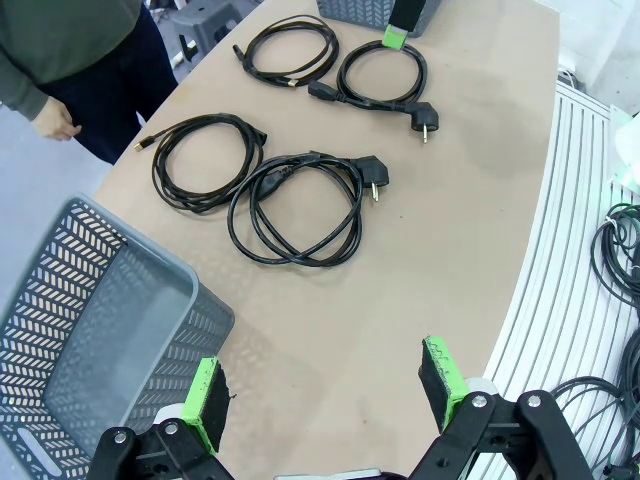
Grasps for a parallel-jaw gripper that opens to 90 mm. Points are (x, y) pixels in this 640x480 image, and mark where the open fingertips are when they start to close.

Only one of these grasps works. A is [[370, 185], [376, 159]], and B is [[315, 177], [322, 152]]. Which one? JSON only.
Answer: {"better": "B", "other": "finger_hits_object"}

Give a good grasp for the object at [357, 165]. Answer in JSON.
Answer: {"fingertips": [[246, 229], [279, 219]]}

